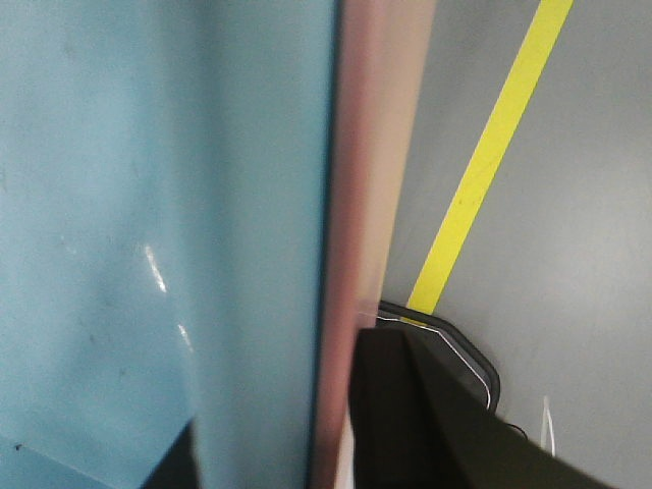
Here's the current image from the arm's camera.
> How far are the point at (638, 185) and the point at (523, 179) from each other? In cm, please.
~19.2cm.
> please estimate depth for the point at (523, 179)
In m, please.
~0.940m.
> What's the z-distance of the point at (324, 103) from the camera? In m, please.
~0.089m.
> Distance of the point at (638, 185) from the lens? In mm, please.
~901mm.
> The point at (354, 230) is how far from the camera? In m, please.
~0.103m.
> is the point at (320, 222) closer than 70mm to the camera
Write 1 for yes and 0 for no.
0
